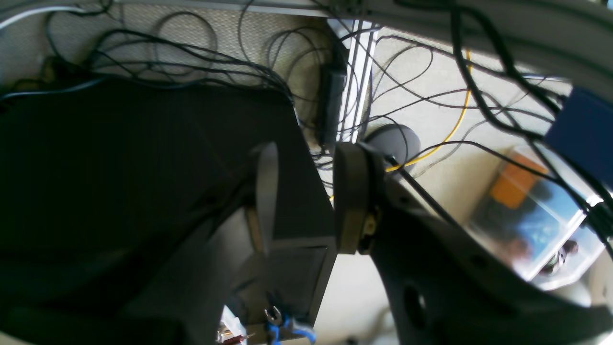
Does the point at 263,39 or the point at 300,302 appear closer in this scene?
the point at 300,302

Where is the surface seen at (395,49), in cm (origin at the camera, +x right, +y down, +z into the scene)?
(22.2, -33.4, 69.1)

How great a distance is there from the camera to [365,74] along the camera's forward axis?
659 millimetres

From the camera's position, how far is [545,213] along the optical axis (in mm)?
955

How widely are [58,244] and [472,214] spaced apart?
136.0 centimetres

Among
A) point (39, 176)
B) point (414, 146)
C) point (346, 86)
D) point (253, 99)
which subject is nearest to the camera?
point (39, 176)

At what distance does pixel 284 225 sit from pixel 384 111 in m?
0.62

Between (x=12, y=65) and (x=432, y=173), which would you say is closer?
(x=12, y=65)

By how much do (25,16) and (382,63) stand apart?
77.8 centimetres

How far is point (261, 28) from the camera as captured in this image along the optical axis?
0.57 meters

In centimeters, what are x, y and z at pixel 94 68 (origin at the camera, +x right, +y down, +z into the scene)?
(-47.3, -23.3, 55.9)

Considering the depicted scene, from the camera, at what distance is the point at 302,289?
1.025 ft

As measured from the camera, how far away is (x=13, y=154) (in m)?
0.30

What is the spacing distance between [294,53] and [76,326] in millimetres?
649

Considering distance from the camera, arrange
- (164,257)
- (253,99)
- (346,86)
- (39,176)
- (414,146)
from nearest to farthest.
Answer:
1. (164,257)
2. (39,176)
3. (253,99)
4. (346,86)
5. (414,146)

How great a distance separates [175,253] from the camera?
2.45 inches

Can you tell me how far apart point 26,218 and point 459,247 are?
0.35 metres

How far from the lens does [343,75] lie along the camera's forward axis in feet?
2.05

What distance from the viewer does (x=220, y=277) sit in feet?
0.26

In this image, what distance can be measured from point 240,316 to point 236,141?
234mm

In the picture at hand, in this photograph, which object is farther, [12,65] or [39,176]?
[12,65]

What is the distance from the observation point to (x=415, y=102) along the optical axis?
0.79 metres

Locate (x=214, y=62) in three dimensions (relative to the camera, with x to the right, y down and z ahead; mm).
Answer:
(-222, -258, 594)
